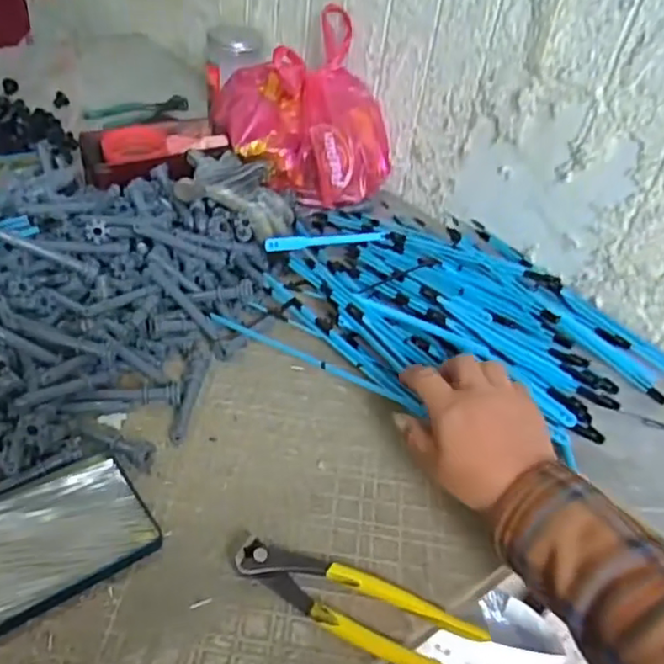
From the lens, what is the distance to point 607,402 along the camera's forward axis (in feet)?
1.704

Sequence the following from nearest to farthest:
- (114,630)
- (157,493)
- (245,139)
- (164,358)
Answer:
(114,630) → (157,493) → (164,358) → (245,139)

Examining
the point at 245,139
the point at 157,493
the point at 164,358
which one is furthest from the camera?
the point at 245,139

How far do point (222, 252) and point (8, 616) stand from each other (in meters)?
0.389

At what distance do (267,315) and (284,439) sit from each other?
0.511 ft

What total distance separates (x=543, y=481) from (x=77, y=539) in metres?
0.315

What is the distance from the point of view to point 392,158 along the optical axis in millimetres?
827

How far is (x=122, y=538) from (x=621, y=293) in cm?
52.5

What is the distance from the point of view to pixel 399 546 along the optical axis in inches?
17.04

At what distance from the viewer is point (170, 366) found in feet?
1.794

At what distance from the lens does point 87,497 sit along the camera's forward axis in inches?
17.14

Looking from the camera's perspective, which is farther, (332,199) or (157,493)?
(332,199)

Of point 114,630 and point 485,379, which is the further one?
point 485,379

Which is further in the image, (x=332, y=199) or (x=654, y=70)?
(x=332, y=199)

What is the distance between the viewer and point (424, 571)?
1.372ft

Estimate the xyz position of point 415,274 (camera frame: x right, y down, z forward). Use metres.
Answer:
(0.082, -0.055, 0.638)

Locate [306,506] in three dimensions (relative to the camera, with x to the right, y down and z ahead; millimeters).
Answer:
(-20, 133, 453)

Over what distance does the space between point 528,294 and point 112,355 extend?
0.404 metres

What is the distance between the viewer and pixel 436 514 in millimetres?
455

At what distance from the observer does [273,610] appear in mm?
385

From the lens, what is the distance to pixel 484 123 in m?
0.701

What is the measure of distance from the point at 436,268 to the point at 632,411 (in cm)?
23.0

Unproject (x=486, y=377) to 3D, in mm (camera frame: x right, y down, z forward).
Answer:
(110, 35, 452)
